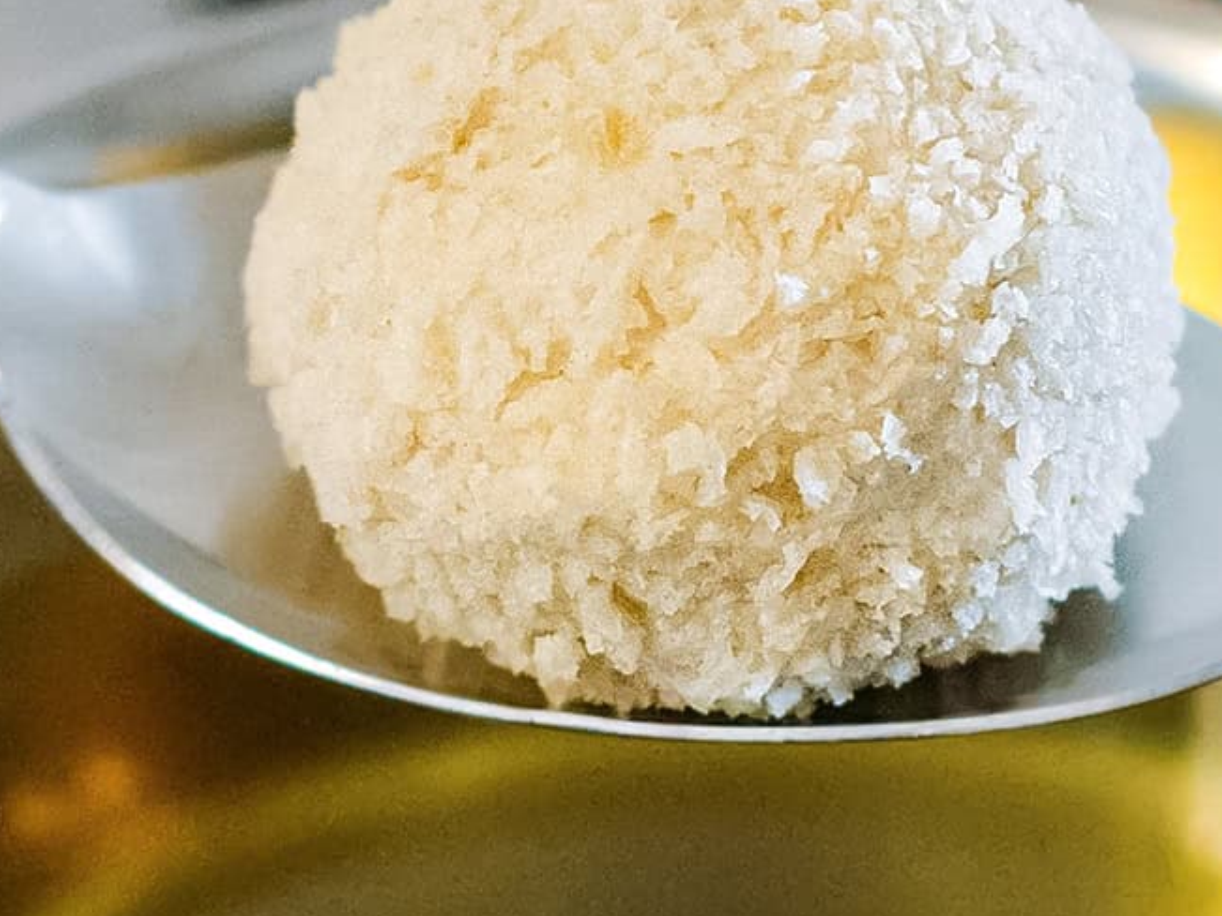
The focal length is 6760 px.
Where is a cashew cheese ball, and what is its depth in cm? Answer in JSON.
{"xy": [719, 284], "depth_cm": 35.8}
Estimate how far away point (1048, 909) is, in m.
0.449
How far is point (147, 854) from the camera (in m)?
0.448
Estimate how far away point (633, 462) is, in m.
0.359
